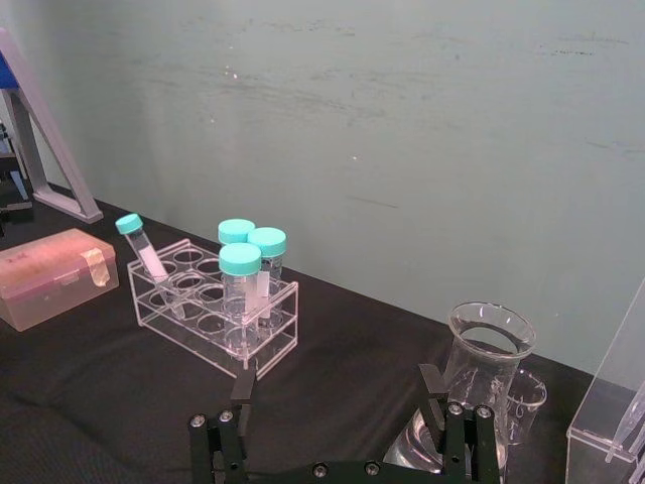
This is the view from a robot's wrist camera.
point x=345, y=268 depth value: 95.8 centimetres
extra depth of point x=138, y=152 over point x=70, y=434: 89.3 centimetres
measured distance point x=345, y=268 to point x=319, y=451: 66.6 centimetres
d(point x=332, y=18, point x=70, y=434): 74.6 centimetres
